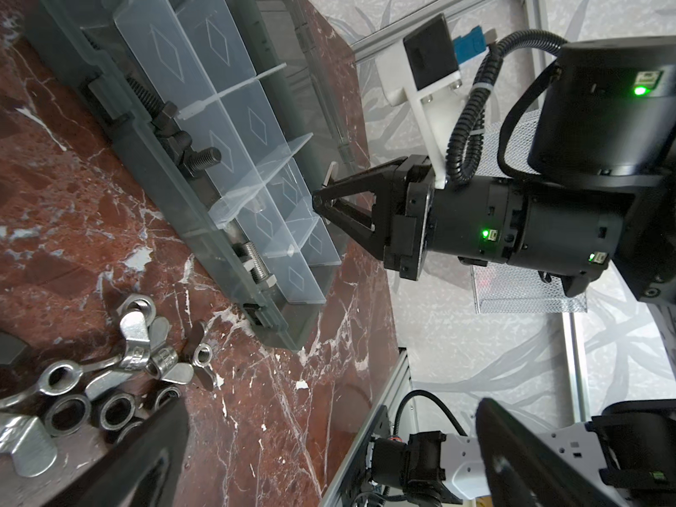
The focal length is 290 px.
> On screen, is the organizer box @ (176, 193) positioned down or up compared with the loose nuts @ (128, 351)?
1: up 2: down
1: up
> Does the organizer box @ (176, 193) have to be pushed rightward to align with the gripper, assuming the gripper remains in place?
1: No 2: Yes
2: Yes
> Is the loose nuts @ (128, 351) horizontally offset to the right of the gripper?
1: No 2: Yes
1: No
